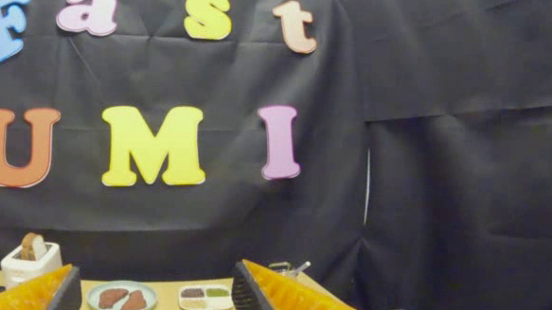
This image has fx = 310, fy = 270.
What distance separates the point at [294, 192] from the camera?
It's about 1187 millimetres away.
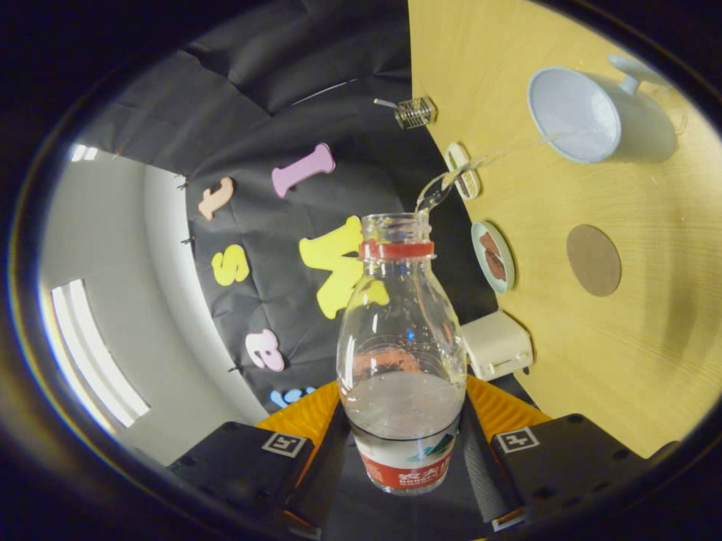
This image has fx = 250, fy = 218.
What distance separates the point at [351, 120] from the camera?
It's about 804 millimetres away.
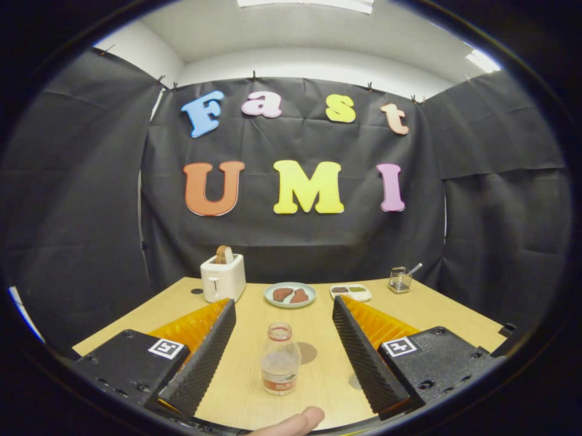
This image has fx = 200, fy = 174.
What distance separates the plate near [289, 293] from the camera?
It's about 667 millimetres away.
